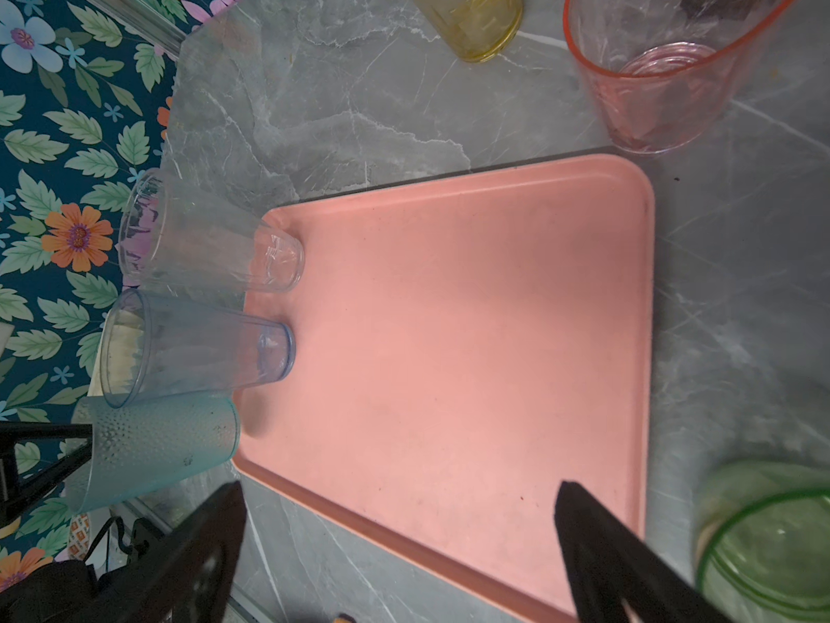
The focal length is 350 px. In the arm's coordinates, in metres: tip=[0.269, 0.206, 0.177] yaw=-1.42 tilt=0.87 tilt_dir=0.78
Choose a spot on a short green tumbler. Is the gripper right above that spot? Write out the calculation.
Short green tumbler: pixel (787, 545)
Where the gripper would land: (535, 434)
Gap right in the picture ≈ 0.108 m
Gap up in the picture ≈ -0.039 m
Picture right, in the arm's axes = (cos(yaw), sin(yaw)) = (cos(-1.42), sin(-1.42)) = (0.150, -0.989)
Picture up, in the arm's axes = (-sin(yaw), cos(yaw)) = (0.989, 0.150)
Move = gap right · picture right + gap up · picture up = 0.108 · (0.150, -0.989) + (-0.039) · (0.989, 0.150) = (-0.022, -0.113) m
Target = tip + move = (0.269, 0.206) + (-0.022, -0.113) = (0.247, 0.093) m
Distance to move = √((-0.022)² + (-0.113)²) = 0.115 m
Lined up (within 0.02 m)? 0.115 ≥ 0.02, so no
